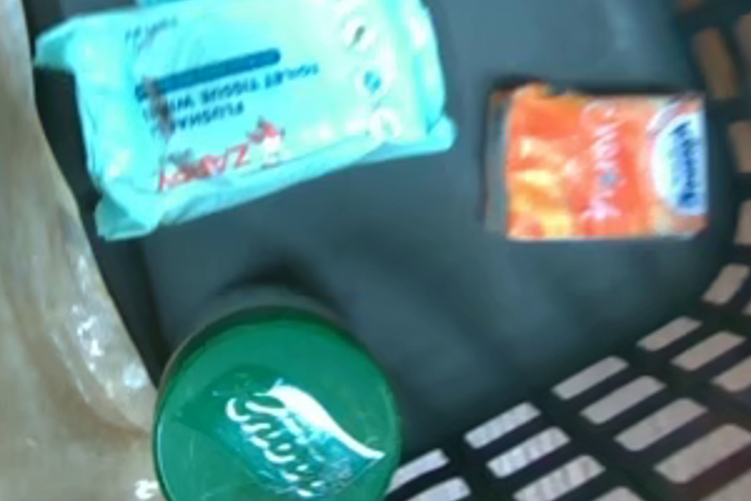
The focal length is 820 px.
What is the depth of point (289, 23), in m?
0.266
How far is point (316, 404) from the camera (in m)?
0.214
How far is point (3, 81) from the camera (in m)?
0.255
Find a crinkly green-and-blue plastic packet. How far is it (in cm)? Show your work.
Position in the image: (261, 86)
Opposite edges: (86, 133), (434, 36)
Apparent size = sqrt((434 - 86)^2 + (133 - 36)^2) = 361 px
Real size ≈ 12.1 cm
Distance = focal length * real size / apparent size = 820 * 12.1 / 361 = 27.5 cm
